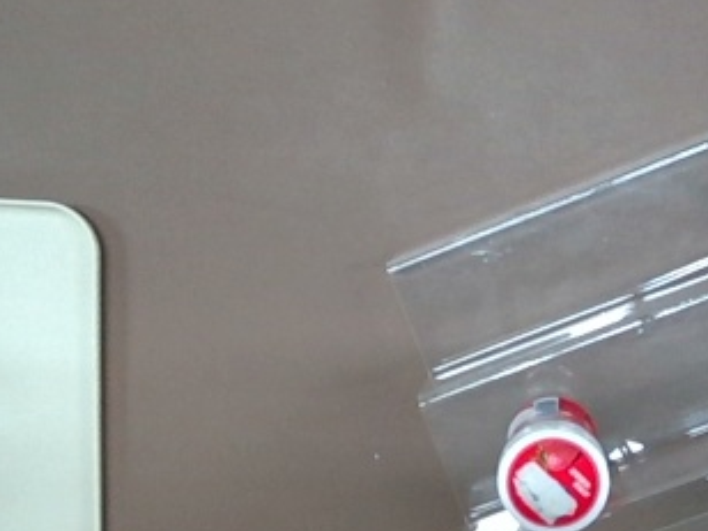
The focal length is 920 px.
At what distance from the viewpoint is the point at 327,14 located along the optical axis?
1.891ft

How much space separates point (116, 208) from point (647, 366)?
34.9 centimetres

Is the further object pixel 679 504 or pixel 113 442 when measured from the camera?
pixel 113 442

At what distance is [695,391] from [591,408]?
0.066 metres

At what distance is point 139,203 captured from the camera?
0.615 m

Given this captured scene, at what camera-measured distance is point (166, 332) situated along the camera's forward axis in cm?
61.7

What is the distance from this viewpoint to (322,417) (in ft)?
1.950

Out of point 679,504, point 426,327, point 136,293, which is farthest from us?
point 136,293

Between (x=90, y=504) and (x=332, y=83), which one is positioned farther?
(x=90, y=504)

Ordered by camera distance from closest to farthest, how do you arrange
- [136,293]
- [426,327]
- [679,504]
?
[679,504], [426,327], [136,293]

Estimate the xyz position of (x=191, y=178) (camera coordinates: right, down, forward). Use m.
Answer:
(-0.099, -0.054, 0.605)

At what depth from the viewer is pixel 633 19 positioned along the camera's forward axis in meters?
0.534

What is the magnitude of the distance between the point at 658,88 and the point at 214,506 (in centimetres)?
38.9

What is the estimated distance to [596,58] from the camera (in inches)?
21.26

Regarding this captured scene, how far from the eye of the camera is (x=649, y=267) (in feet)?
1.762

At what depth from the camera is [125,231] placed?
0.619 meters

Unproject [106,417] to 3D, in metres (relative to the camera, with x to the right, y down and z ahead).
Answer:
(-0.158, 0.100, 0.630)

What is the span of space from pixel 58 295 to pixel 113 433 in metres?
0.095

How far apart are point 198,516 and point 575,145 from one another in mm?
342

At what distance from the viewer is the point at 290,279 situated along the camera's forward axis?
0.594 meters

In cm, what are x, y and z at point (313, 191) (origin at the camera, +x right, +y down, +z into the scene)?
(-2.4, -4.5, 58.6)

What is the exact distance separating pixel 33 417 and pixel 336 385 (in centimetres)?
20.3

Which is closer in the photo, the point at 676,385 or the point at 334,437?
the point at 676,385
